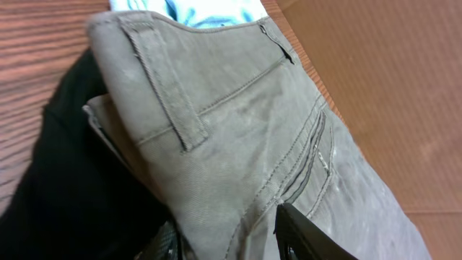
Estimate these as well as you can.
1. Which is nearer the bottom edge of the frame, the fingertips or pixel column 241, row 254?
Pixel column 241, row 254
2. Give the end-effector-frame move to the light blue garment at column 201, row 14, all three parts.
Left by 0.020 meters; up by 0.077 meters; forward by 0.111 meters
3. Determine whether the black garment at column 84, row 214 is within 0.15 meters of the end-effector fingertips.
Yes
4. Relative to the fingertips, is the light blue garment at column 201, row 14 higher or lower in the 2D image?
Higher
